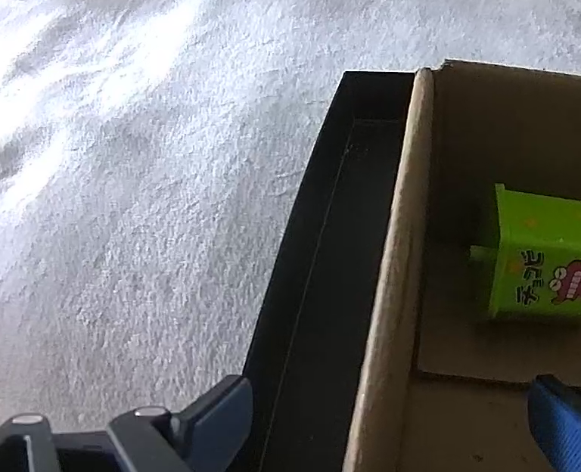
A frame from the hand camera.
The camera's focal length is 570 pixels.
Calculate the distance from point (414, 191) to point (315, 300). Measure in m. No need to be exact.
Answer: 0.10
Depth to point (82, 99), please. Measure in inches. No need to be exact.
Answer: 17
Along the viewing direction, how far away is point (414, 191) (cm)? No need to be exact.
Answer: 16
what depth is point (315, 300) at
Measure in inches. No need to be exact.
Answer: 10
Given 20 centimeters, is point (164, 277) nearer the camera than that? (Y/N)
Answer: N
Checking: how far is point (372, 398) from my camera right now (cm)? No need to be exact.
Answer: 12
